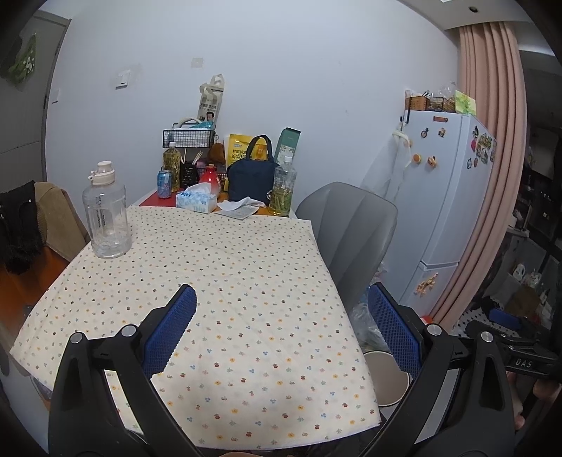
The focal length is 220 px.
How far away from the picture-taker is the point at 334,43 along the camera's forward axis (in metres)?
0.928

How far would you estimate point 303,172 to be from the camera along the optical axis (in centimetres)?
124.6

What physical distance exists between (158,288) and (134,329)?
0.381 m

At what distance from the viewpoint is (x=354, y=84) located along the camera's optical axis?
1.054 metres

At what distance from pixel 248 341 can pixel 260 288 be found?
146mm

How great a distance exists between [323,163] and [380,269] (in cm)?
79.8

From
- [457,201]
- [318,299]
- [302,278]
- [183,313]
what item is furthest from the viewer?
[457,201]

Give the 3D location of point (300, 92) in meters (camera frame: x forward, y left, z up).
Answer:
(1.050, -0.109, 0.745)

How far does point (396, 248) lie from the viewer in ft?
4.065

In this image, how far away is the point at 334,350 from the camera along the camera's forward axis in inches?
12.73

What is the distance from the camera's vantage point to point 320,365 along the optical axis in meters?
0.293

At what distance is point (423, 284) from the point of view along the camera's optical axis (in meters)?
1.052

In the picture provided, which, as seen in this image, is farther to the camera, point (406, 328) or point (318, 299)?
point (318, 299)

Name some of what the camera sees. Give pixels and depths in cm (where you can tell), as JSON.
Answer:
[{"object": "flowered tablecloth", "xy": [224, 267], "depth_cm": 49.4}, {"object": "water jug", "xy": [105, 214]}]

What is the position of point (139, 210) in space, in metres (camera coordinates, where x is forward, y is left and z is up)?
(0.678, 0.526, 0.056)

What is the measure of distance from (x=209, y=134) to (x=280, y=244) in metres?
0.686

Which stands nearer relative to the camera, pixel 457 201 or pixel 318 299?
pixel 318 299

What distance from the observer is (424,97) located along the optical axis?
3.071 feet
